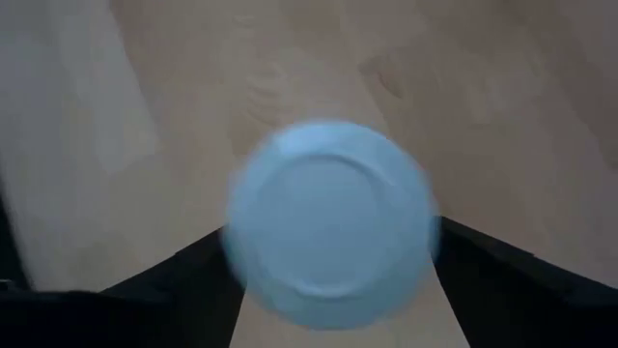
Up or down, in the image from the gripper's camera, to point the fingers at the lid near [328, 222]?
Up.
